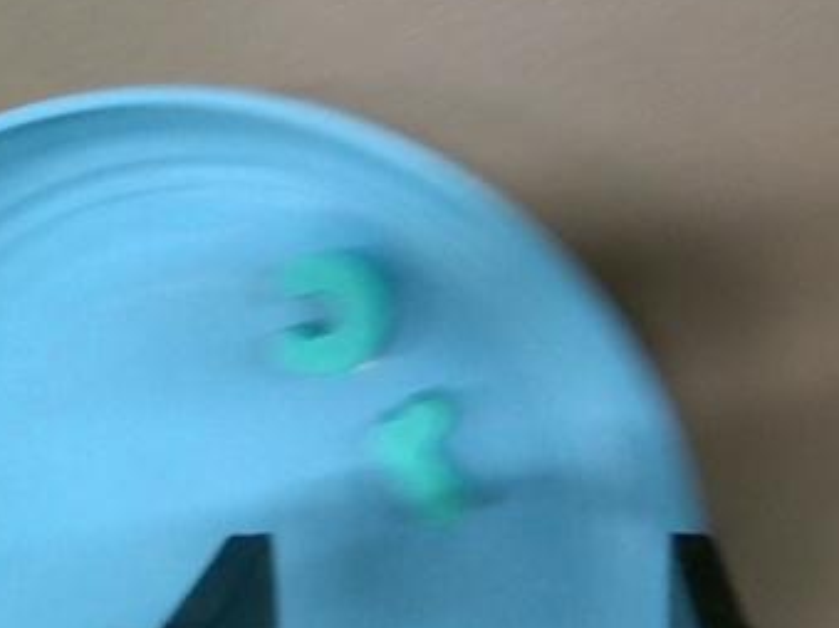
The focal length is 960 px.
the blue plate seen at [28, 426] offset left or right of the jaws = 0.096 m left
wrist-cam vertical offset from the tool axis to the blue plate seen at [28, 426] = 0.013 m up
forward fingertip travel left to the blue plate seen at [28, 426] = 0.040 m
